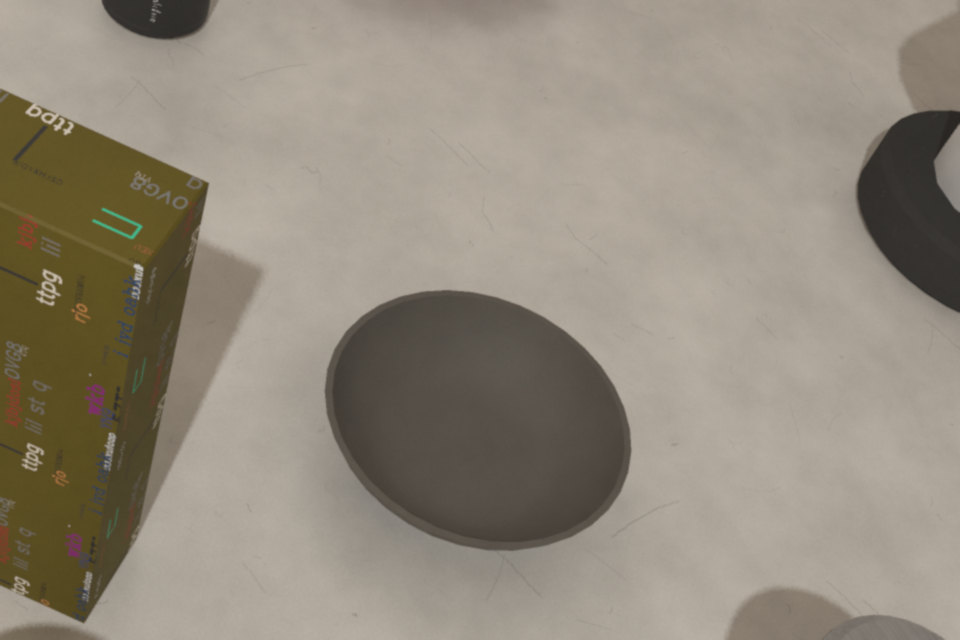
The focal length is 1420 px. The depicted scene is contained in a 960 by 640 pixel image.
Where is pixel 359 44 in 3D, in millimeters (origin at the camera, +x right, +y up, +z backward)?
(-63, 145, -749)

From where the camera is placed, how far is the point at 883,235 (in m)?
0.75

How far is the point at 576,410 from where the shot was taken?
1.978 feet

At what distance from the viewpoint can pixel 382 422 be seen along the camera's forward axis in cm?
58.5

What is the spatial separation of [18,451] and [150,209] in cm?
10.7

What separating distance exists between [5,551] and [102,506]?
60 millimetres

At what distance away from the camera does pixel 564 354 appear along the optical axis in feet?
2.00

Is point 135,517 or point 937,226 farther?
point 937,226

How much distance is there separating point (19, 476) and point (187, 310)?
16.5cm

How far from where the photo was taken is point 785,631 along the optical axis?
1.907 ft

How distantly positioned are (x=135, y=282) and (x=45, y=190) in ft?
0.11

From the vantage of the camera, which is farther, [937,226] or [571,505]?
[937,226]

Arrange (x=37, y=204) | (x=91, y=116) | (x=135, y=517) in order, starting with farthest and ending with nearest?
(x=91, y=116), (x=135, y=517), (x=37, y=204)

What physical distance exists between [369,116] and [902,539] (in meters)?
0.33

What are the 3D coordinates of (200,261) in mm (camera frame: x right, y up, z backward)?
(-122, 25, -620)

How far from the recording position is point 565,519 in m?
0.56

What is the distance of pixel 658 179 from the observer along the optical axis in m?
0.75

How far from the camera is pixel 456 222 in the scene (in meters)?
0.68

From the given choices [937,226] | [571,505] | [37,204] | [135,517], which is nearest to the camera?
[37,204]

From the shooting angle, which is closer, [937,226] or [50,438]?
[50,438]

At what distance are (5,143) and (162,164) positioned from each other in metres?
0.04

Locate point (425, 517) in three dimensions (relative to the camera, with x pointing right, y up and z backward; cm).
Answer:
(-2.1, -7.7, -55.6)

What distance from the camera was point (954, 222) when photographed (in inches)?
29.04
